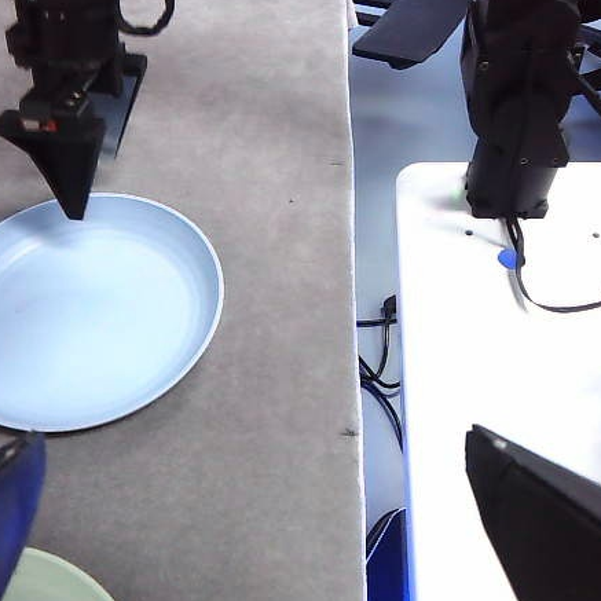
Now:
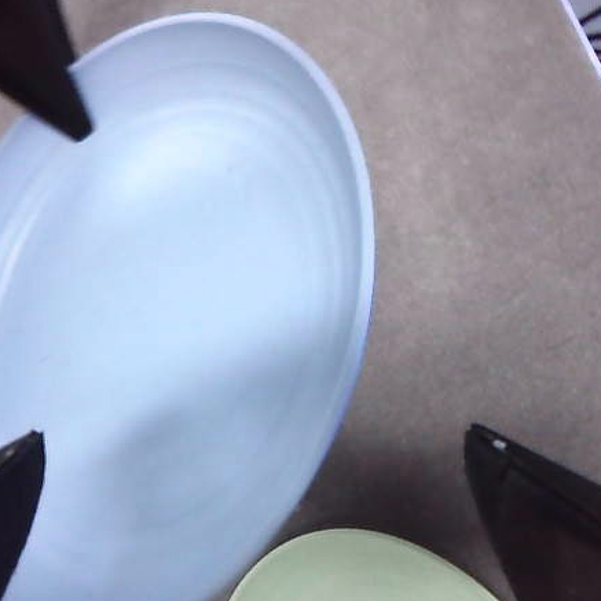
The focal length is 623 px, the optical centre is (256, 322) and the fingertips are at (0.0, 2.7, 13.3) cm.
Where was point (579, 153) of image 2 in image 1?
[325, 365]
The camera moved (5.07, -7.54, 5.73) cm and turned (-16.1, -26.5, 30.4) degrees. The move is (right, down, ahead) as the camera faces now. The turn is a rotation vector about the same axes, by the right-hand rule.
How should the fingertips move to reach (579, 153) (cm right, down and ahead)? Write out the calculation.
Same point in image 1: (325, 365)
Lens distortion: small
Corrected for the turn = (325, 365) rotated by (16.1, 26.5, -30.4) degrees = (615, 46)
Parallax in y = 46 - 153 = -107 px
Pixels from centre = 46 - 322 = -276 px
Depth = (focal length * move down - pixels from centre * move ahead) / parallax = (623 * (-7.54) - (-276) * 5.73) / (-107) = (-4697.42 - (-1581.48)) / (-107) = -3115.94 / (-107) = 29.1 cm
Right of the camera = (x - centre x) * depth / focal length = (579 - 256) * 29.1 / 623 = 15.1 cm
Down from the camera = (y - centre y) * depth / focal length = (153 - 322) * 29.1 / 623 = -7.9 cm
Offset = (right, down, depth) - fingertips = (15.1, -7.9, 29.1) - (0.0, 2.7, 13.3) = (15.1, -10.6, 15.8) cm
Is that point where the fingertips would close? no
